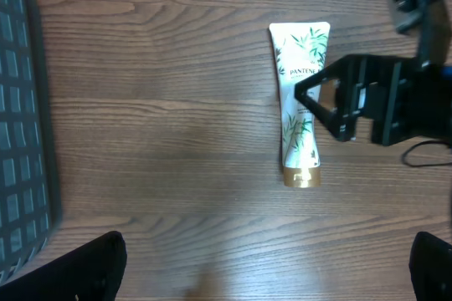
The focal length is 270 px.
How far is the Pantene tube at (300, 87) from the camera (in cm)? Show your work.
Real size ≈ 21.0 cm
Edges: (299, 22), (304, 186)
Apparent size = √((304 - 299)² + (186 - 22)²) = 164 px
Depth = focal length × real size / apparent size = 270 × 21.0 / 164 = 34.6 cm
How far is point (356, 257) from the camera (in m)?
0.41
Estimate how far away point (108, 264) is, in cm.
8.7
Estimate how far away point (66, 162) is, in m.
0.36
